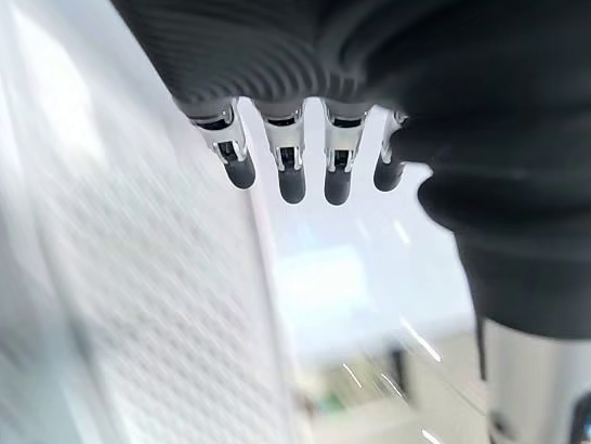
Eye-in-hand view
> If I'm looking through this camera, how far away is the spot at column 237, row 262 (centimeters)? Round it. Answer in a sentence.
The spot at column 237, row 262 has a depth from the camera of 27 cm.
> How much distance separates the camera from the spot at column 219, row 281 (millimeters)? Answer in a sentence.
The spot at column 219, row 281 is at a depth of 272 mm.
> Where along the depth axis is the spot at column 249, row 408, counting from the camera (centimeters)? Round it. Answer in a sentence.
In this image, the depth of the spot at column 249, row 408 is roughly 31 cm.
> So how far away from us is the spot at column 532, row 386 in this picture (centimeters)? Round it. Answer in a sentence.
From the viewpoint of this photo, the spot at column 532, row 386 is 6 cm away.
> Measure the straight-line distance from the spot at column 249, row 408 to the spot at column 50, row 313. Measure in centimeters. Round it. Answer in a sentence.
As the crow flies, the spot at column 249, row 408 to the spot at column 50, row 313 is 18 cm.
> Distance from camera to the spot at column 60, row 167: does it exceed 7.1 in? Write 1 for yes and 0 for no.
1
